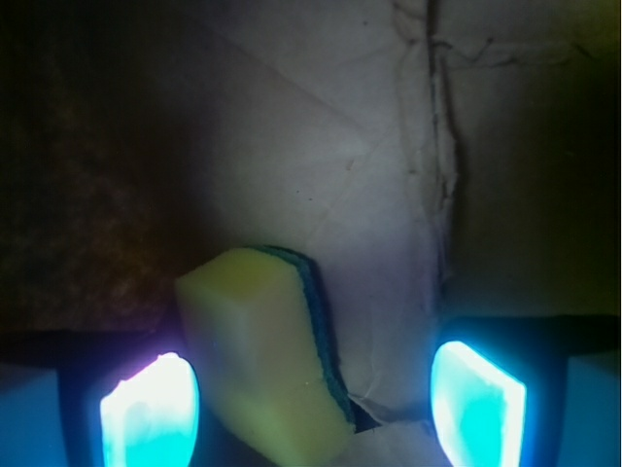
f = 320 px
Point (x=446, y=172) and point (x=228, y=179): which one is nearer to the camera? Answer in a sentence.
Point (x=446, y=172) is in front.
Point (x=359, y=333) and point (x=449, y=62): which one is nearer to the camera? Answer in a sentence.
Point (x=449, y=62) is in front.
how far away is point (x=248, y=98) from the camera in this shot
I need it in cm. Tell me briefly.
Close to 8.1 cm.
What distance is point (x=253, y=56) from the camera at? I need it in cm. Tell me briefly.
Approximately 7.7 cm.
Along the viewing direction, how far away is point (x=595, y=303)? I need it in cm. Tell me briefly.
Around 6.6 cm.
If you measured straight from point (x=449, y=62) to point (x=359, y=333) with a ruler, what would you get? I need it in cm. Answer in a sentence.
It comes to 6.9 cm.
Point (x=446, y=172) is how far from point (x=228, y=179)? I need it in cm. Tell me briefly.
Best guess: 5.7 cm.
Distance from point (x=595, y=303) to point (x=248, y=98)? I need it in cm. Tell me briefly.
About 9.5 cm apart.
